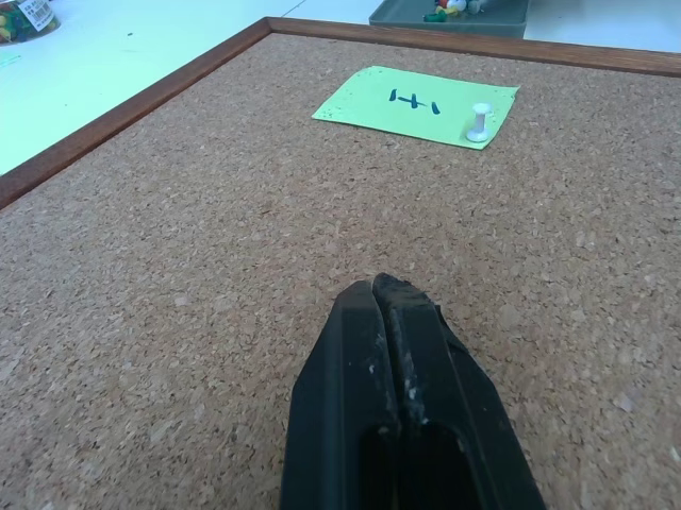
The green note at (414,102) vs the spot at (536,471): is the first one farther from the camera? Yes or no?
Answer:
Yes.
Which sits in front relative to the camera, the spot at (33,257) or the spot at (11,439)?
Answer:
spot at (11,439)
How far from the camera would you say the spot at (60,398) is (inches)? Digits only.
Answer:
3.9
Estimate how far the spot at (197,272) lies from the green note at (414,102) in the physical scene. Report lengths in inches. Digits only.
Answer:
4.5
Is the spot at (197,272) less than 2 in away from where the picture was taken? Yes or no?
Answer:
No.
